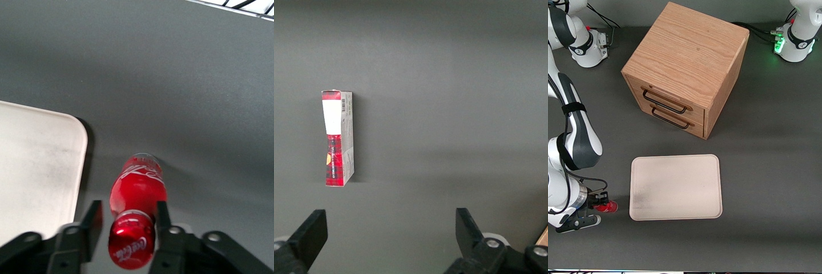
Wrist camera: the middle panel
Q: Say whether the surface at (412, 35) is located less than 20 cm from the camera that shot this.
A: No
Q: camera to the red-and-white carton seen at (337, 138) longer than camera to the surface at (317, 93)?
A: No
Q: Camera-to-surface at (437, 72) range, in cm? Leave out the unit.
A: 51.4
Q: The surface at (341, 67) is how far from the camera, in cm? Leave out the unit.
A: 50.5
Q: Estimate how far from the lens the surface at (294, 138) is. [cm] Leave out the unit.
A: 53.3
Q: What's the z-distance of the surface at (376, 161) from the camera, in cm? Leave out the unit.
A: 55.1
